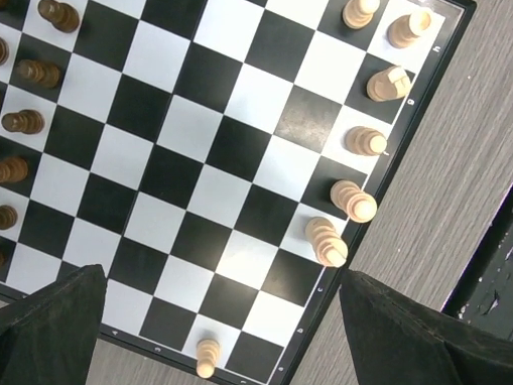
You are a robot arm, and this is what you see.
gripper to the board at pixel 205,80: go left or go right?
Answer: left
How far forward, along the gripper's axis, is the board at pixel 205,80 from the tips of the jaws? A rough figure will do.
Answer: 146 millimetres
